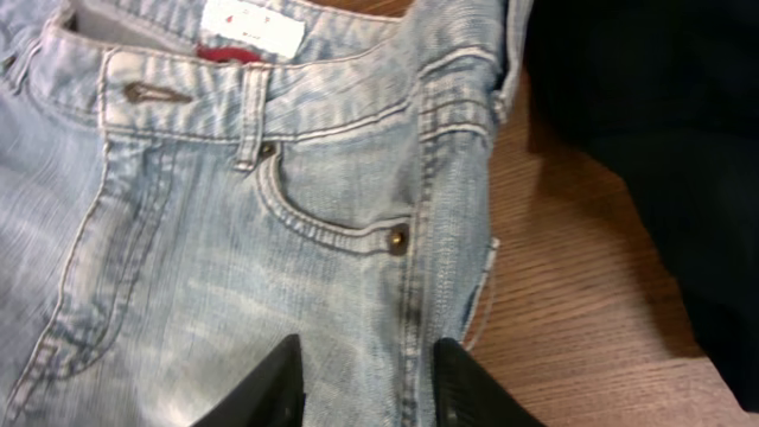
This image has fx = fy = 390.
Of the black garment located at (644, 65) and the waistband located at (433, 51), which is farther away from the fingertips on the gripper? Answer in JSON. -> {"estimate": "black garment"}
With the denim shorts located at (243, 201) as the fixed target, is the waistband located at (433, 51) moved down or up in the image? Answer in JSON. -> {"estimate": "down"}
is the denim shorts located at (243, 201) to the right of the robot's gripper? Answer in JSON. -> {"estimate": false}
